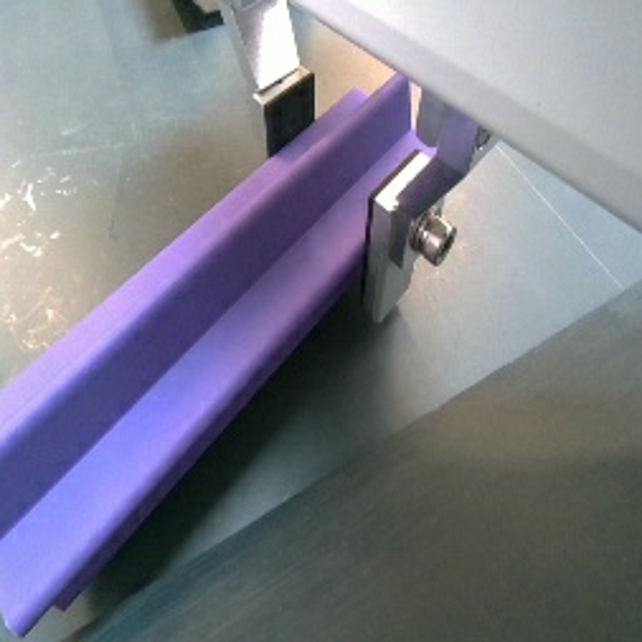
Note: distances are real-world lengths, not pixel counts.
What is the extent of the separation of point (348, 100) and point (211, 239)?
0.252 ft

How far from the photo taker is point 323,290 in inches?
5.19

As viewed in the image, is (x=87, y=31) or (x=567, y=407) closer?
(x=567, y=407)

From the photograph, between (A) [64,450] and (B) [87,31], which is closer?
(A) [64,450]

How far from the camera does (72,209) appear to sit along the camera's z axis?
174 mm

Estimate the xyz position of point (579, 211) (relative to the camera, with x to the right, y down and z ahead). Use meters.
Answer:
(0.114, -0.036, 0.175)

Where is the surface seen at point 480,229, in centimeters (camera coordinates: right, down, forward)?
(6.8, -2.9, 16.9)

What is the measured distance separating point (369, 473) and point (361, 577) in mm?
34

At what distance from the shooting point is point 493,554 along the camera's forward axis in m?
0.069

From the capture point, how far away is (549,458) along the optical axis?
0.085 metres

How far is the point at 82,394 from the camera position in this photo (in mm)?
103

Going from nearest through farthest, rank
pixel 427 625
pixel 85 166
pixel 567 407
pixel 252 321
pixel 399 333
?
1. pixel 427 625
2. pixel 567 407
3. pixel 252 321
4. pixel 399 333
5. pixel 85 166

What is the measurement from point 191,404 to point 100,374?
2.5cm

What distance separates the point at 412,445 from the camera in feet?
0.370

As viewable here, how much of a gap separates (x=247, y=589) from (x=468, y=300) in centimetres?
11.1

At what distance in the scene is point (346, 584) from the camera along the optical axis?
7.7cm

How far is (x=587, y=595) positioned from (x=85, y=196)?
0.202m

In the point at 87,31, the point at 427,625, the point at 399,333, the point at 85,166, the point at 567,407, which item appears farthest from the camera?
the point at 87,31

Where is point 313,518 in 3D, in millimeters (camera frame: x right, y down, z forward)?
(-2, 38, 101)

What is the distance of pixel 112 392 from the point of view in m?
0.108

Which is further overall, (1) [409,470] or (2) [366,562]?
(1) [409,470]

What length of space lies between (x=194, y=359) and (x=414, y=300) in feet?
0.272

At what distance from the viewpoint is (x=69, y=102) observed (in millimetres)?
208
